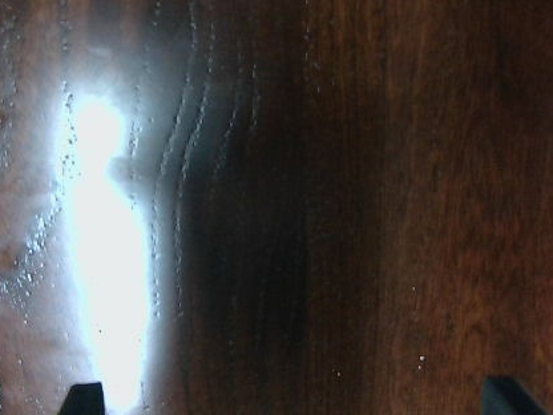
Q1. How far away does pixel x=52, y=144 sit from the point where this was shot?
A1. About 21.6 centimeters.

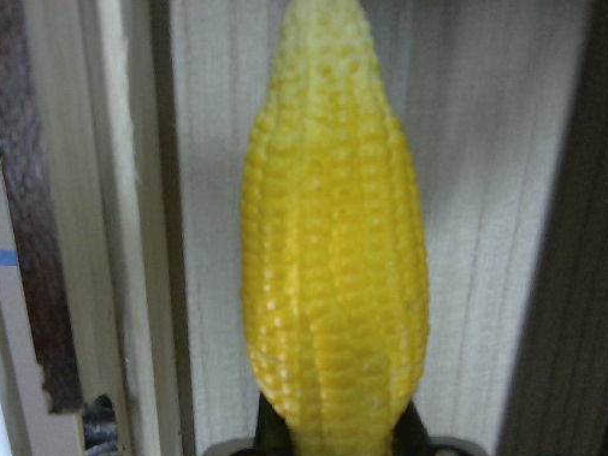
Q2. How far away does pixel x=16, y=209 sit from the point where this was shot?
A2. About 11.1 centimeters.

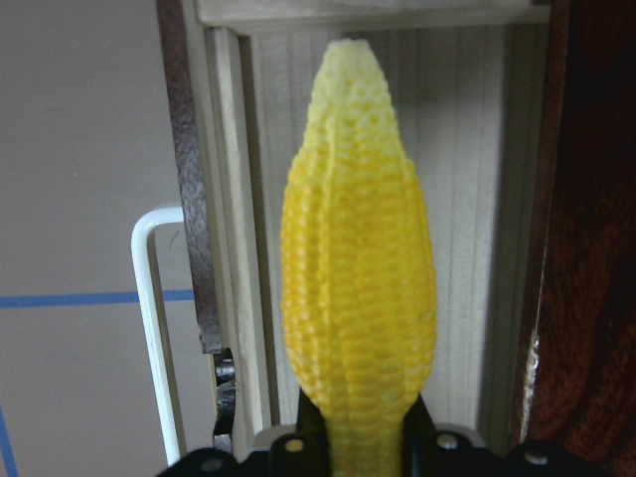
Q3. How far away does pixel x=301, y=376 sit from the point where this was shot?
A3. About 11.8 centimeters.

